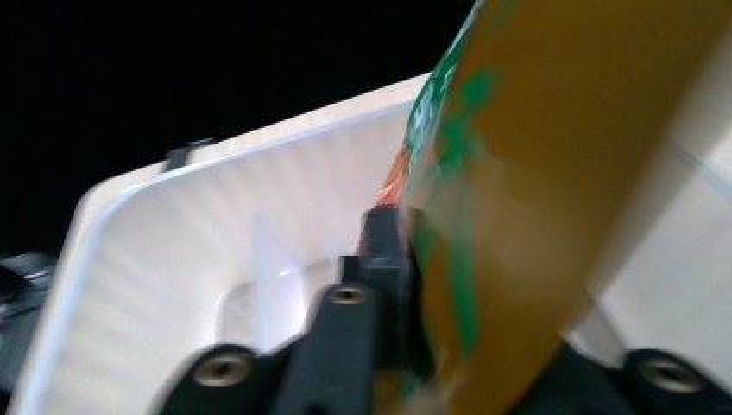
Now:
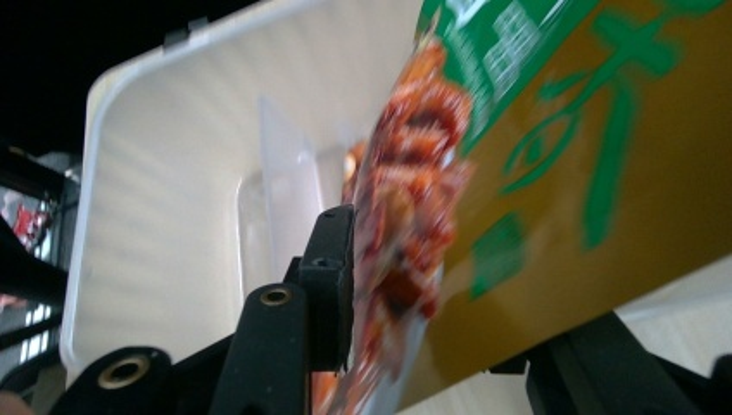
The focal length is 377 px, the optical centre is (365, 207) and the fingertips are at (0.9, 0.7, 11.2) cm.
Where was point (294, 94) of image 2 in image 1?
[286, 209]
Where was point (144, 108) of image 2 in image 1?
[141, 217]
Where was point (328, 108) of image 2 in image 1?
[318, 222]
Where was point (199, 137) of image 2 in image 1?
[190, 248]
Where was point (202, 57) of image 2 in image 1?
[205, 174]
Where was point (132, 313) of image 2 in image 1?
out of view
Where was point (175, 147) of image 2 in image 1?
[165, 257]
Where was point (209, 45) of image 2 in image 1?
[213, 163]
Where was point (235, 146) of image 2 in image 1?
[224, 257]
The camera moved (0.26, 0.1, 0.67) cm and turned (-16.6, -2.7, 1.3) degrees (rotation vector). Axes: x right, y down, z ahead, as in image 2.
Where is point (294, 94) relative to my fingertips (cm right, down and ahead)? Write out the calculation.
Same point in image 1: (286, 209)
Lens distortion: small
With the camera's turn undone = (286, 209) rotated by (16.6, 2.7, -1.3) degrees = (300, 99)
Parallax in x = 300 - 294 = 6 px, too small to triangulate
Estimated depth: about 18.7 cm
Right of the camera = (x - centre x) * depth / focal length = (294 - 365) * 18.7 / 377 = -3.5 cm
Down from the camera = (y - centre y) * depth / focal length = (94 - 207) * 18.7 / 377 = -5.6 cm
From the fingertips = (right, down, depth) - fingertips = (-3.5, -5.6, 18.7) - (0.9, 0.7, 11.2) = (-4.4, -6.3, 7.5) cm
Between the fingers? no
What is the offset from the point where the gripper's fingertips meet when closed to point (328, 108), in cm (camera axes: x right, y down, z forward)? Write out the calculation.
Same point in image 1: (318, 222)
Lens distortion: small
With the camera's turn undone = (318, 222) rotated by (16.6, 2.7, -1.3) degrees = (334, 112)
Parallax in x = 334 - 328 = 6 px, too small to triangulate
Estimated depth: about 20.0 cm
Right of the camera = (x - centre x) * depth / focal length = (328 - 365) * 20.0 / 377 = -2.0 cm
Down from the camera = (y - centre y) * depth / focal length = (108 - 207) * 20.0 / 377 = -5.3 cm
From the fingertips = (right, down, depth) - fingertips = (-2.0, -5.3, 20.0) - (0.9, 0.7, 11.2) = (-2.9, -6.0, 8.8) cm
Between the fingers? no
